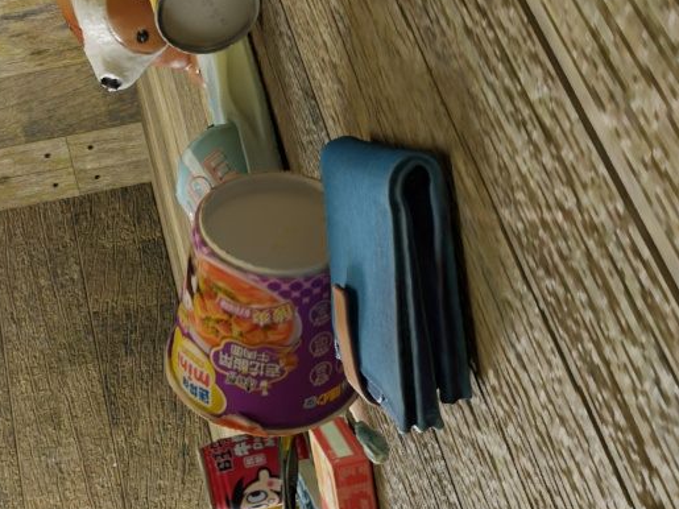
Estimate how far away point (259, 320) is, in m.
0.57
